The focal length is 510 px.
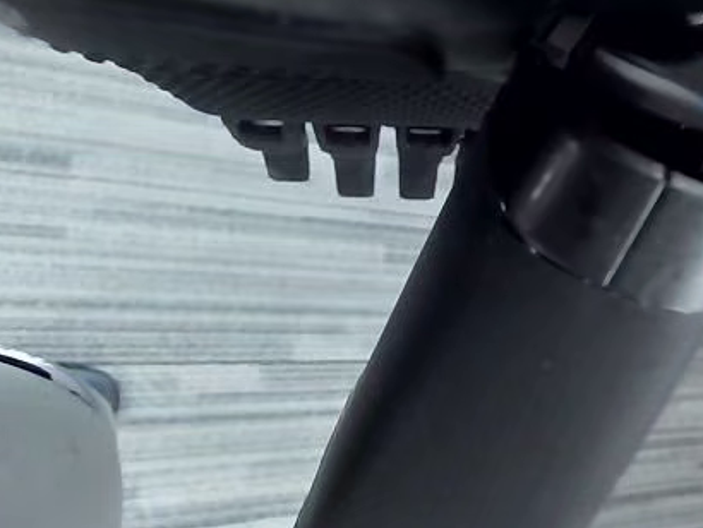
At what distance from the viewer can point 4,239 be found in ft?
1.78

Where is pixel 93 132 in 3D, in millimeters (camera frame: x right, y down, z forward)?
(-256, -132, 568)

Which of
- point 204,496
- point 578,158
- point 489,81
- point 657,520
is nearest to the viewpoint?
point 578,158

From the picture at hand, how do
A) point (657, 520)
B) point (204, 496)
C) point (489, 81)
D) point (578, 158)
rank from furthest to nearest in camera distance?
point (657, 520) > point (204, 496) > point (489, 81) > point (578, 158)

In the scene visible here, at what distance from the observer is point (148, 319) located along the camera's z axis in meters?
0.56

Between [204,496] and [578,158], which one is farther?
[204,496]

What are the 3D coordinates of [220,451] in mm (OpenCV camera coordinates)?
(-136, 199, 568)

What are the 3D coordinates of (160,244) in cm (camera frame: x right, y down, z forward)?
(-19.6, -2.0, 57.2)

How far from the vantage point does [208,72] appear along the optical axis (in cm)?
7.1

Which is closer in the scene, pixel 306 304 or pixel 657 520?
pixel 306 304

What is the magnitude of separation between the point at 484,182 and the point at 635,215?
0.01 metres

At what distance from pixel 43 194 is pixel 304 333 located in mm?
287

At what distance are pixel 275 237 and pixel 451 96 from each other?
1.767 feet

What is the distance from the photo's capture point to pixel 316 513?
0.218ft

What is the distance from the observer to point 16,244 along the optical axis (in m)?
0.54

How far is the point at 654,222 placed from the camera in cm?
4.3

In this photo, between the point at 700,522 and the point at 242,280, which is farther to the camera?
the point at 700,522

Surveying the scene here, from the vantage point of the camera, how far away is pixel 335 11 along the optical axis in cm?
5.1

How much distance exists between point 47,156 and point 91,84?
86mm

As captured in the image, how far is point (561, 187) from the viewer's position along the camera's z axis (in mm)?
44

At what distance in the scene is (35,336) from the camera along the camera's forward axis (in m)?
0.54

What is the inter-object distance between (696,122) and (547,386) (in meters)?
0.03

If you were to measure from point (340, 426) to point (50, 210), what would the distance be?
22.47 inches
